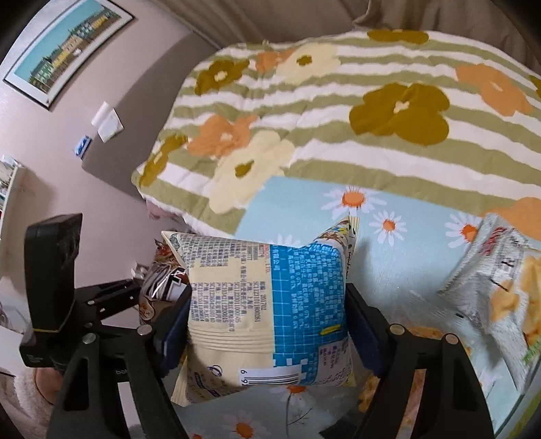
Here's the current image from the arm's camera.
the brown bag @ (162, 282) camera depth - 12cm
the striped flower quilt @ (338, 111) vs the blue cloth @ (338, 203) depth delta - 29cm
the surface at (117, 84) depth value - 75cm
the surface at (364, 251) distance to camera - 19cm
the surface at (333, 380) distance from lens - 9cm
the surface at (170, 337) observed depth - 7cm
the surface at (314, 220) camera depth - 23cm
